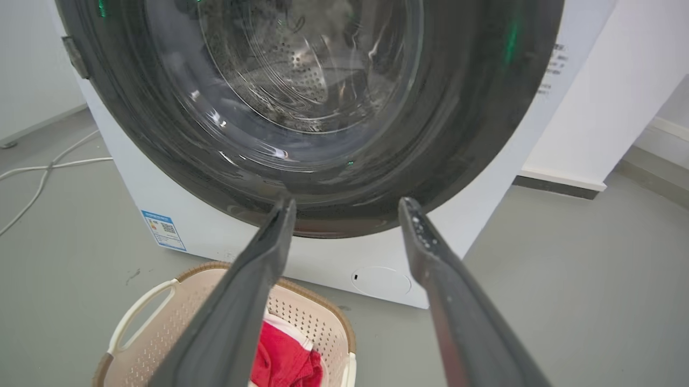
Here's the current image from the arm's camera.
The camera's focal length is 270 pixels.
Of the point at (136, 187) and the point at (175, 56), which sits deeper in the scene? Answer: the point at (136, 187)
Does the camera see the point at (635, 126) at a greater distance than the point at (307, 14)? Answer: yes
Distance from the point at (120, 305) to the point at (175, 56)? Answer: about 0.525 metres
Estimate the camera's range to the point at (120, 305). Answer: about 0.536 metres
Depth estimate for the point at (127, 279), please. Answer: about 0.583 metres
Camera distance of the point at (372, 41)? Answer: about 0.295 metres
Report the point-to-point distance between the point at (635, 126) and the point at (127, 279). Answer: about 1.398 metres
